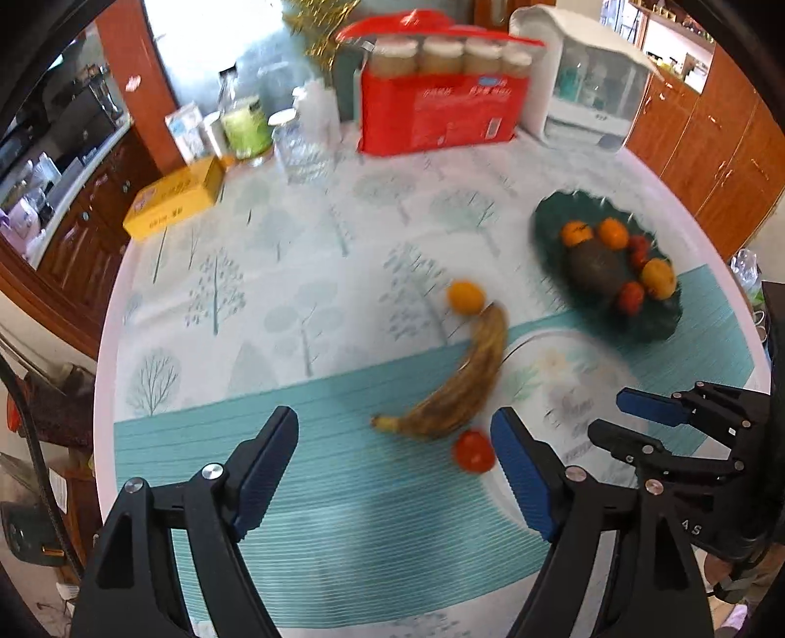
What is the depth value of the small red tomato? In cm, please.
21.0 cm.

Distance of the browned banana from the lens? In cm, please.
22.5 cm.

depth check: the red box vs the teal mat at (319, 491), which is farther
The red box.

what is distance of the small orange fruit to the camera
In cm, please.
26.9 cm.

